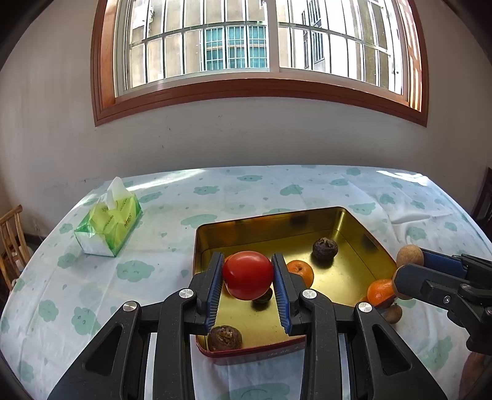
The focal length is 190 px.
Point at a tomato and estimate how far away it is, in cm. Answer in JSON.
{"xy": [246, 271], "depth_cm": 10.0}
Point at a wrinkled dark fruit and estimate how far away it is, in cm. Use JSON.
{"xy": [223, 338], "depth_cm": 14.8}
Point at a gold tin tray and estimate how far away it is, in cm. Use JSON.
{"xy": [361, 261], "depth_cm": 24.3}
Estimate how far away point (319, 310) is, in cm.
6.7
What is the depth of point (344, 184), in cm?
46.4
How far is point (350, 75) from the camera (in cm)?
65.3
